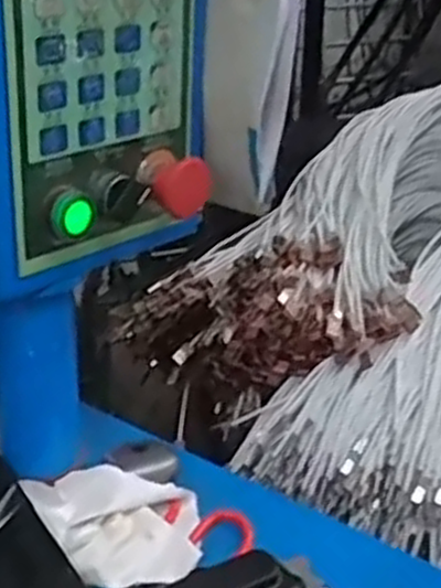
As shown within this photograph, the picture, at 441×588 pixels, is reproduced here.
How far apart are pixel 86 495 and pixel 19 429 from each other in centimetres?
6.4

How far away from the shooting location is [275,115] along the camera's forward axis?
55.9 cm

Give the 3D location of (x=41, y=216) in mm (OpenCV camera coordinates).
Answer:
(-103, -44, 483)

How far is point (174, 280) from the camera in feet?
3.02

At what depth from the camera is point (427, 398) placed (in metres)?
0.73

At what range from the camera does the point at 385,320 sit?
0.75 meters

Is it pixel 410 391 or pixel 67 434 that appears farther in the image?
pixel 410 391

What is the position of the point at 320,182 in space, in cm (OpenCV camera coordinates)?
(10.4, -11.9, 93.2)

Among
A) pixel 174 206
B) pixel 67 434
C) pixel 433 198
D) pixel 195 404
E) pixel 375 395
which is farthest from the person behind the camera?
pixel 433 198

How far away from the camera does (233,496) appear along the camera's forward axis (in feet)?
2.06

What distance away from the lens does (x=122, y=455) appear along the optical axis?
2.081ft

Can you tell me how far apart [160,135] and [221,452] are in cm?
40.1

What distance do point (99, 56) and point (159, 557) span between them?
310 mm

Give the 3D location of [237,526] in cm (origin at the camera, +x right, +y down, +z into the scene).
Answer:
(1.1, 15.9, 59.4)

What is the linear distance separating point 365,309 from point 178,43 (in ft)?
1.06

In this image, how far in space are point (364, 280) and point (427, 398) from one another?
0.422 feet

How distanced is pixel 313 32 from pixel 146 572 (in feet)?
4.19

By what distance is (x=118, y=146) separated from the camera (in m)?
0.52

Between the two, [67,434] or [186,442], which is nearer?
[67,434]

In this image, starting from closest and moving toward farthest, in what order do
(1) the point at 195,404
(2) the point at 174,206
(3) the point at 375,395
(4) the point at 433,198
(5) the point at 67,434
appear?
(2) the point at 174,206 < (5) the point at 67,434 < (3) the point at 375,395 < (1) the point at 195,404 < (4) the point at 433,198

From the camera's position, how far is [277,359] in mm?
786

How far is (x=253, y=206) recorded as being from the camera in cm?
58.9

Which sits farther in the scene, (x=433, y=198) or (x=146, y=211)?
(x=433, y=198)
